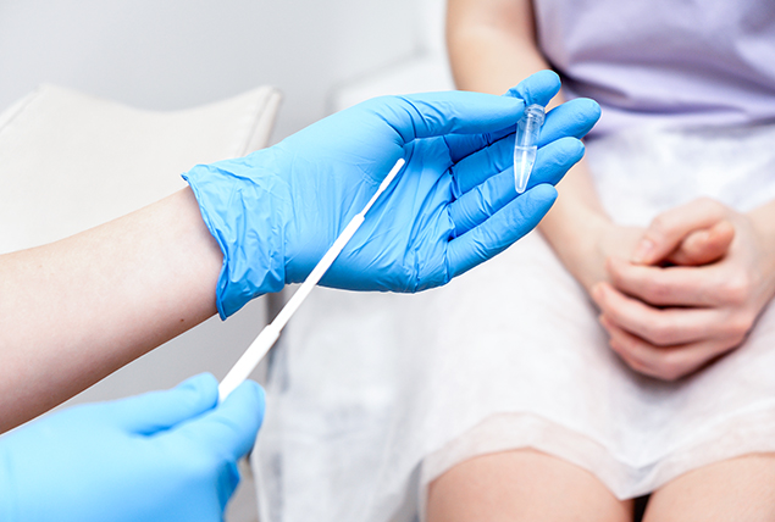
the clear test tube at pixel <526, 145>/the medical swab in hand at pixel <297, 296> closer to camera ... The medical swab in hand.
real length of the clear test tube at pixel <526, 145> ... 0.05m.
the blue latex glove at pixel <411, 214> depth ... 0.40m.
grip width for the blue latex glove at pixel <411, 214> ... 0.10m.
